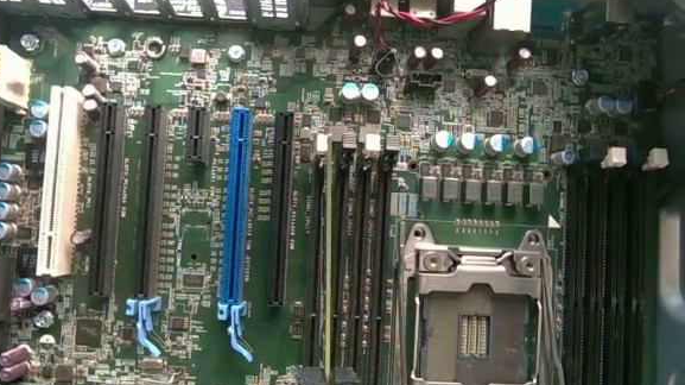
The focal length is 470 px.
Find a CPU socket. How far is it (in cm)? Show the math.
Pixel: (477, 327)
Endpoints: (395, 329), (555, 340)
Apparent span = √((555 - 395)² + (340 - 329)²) = 160 px
Actual span ≈ 7.8 cm
Distance from the camera = focal length × actual span / apparent span = 470 × 7.8 / 160 = 22.9 cm
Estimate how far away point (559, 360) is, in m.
0.23
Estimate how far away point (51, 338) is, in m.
0.22
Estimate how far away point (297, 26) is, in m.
0.23
